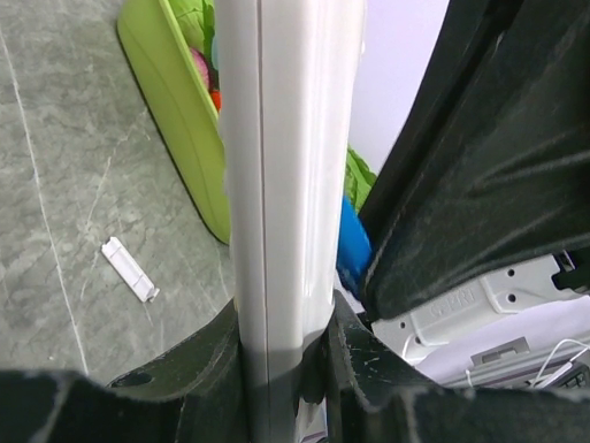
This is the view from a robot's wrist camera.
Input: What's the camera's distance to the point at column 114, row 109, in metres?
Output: about 0.456 metres
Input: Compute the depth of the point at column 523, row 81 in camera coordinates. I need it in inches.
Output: about 3.4 inches
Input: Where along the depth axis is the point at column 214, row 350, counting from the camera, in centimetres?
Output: about 9.2 centimetres
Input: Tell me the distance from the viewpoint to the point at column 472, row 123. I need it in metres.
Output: about 0.093 metres
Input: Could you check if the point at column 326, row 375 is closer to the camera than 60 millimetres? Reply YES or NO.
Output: NO
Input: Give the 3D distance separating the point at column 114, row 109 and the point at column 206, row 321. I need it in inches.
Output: about 9.0 inches
